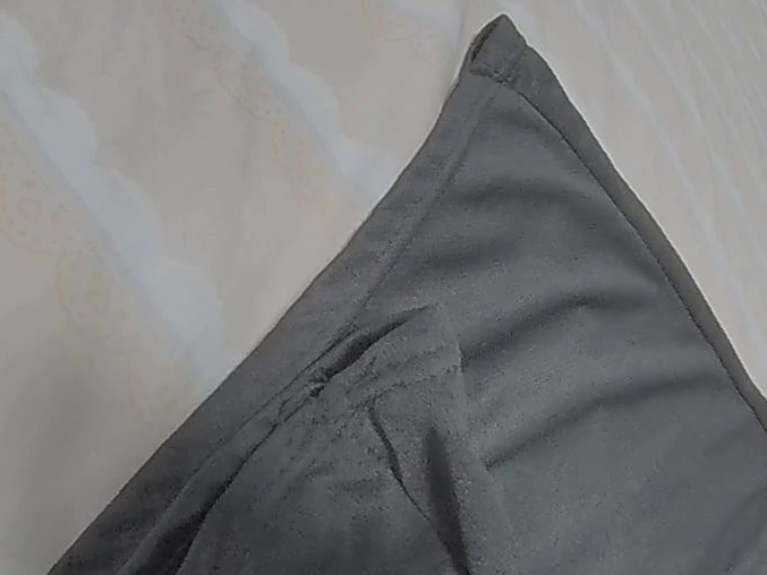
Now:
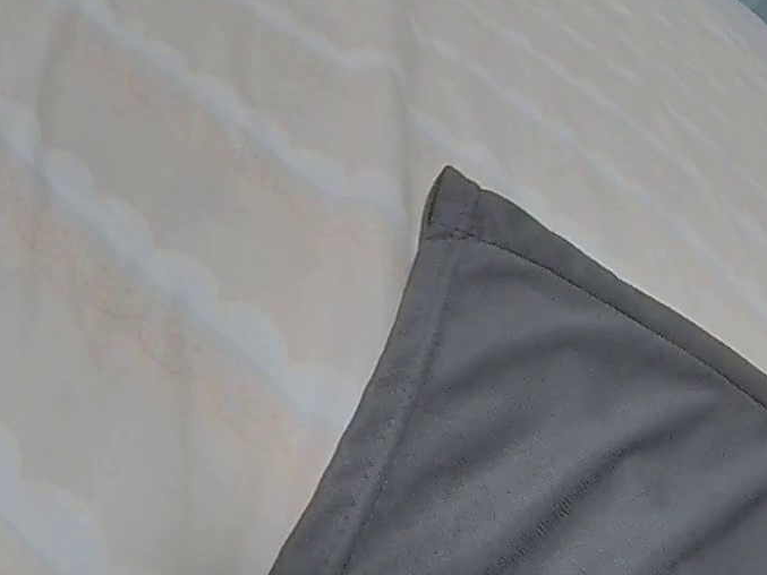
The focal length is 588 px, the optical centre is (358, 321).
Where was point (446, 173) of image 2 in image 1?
[500, 20]
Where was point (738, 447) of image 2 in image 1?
[663, 339]
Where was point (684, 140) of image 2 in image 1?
[692, 77]
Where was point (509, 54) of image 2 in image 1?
out of view
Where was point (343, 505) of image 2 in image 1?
[363, 261]
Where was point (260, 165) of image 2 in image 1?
out of view
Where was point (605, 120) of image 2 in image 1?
[632, 31]
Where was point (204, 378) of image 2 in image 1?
[267, 122]
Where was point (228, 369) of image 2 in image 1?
[288, 121]
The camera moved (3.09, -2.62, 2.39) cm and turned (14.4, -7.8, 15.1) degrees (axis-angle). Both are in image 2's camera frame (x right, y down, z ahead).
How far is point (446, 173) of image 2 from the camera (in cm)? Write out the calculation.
Match in image 1: (500, 20)
Lens distortion: too large to triangulate
Depth by eye ≈ 23.0 cm
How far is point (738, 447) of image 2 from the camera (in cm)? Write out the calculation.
Match in image 1: (663, 339)
Lens distortion: too large to triangulate
Depth by eye ≈ 22.3 cm
